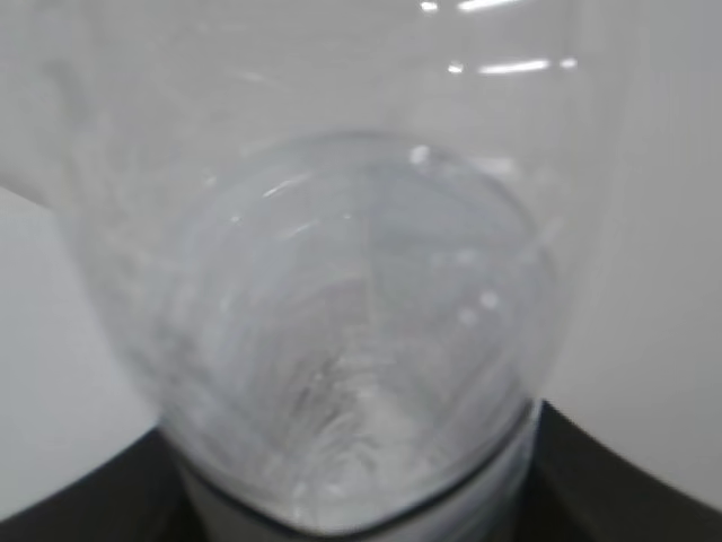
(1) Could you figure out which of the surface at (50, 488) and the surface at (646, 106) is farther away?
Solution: the surface at (646, 106)
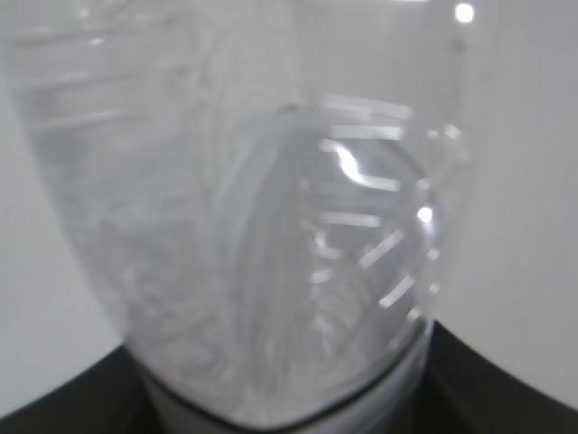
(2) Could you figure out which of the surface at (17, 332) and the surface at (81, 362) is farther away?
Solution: the surface at (81, 362)
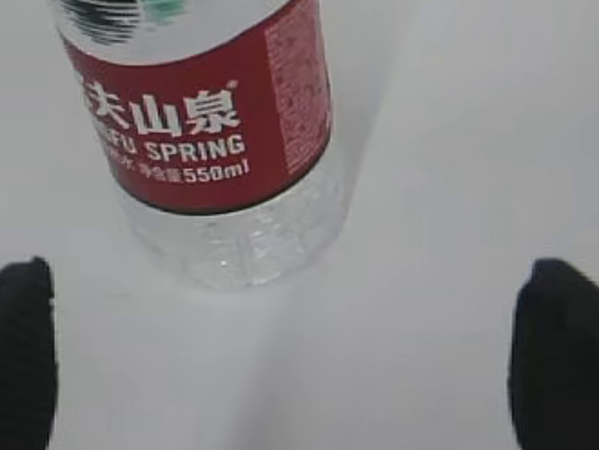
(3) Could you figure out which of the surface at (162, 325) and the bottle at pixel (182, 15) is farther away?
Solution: the surface at (162, 325)
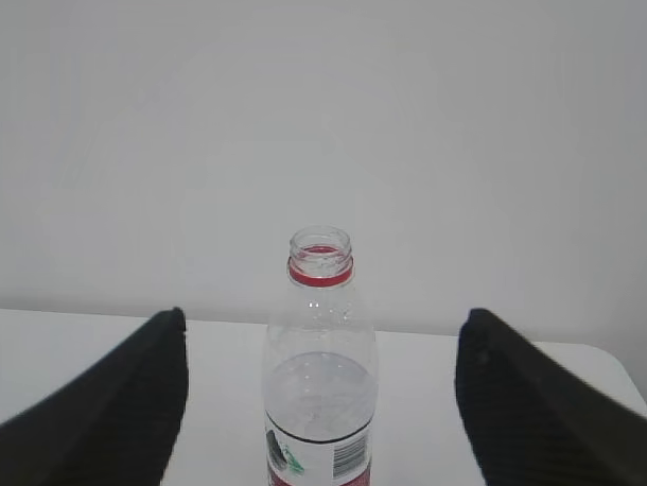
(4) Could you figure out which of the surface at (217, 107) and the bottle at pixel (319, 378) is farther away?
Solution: the surface at (217, 107)
